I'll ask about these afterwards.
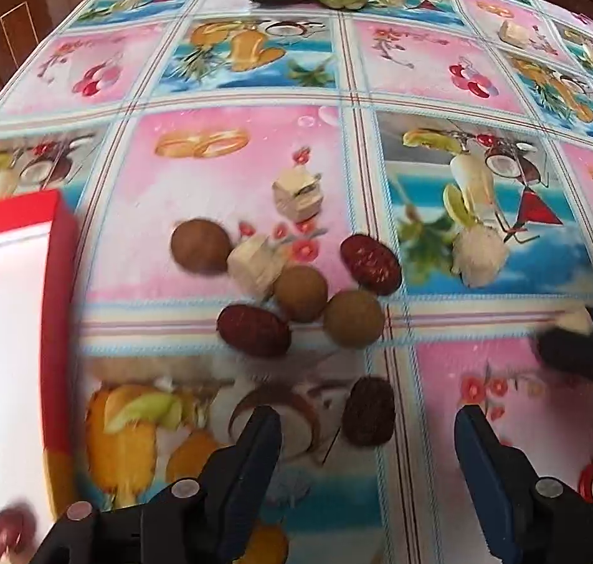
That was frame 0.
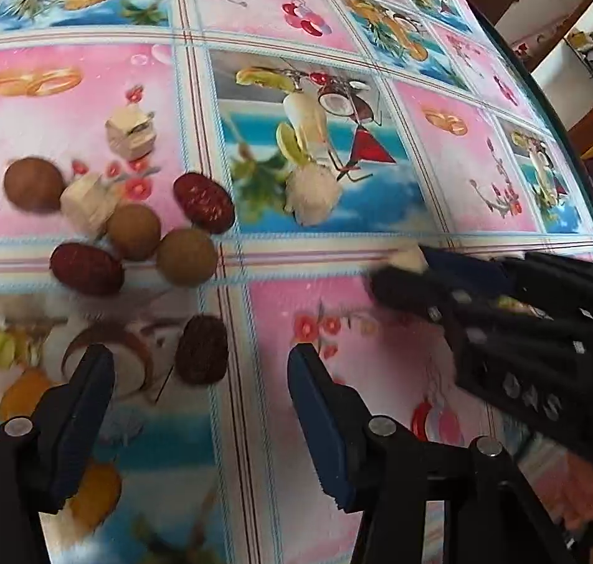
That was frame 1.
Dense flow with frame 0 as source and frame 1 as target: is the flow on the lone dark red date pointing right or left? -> left
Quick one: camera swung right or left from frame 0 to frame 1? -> right
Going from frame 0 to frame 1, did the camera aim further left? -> no
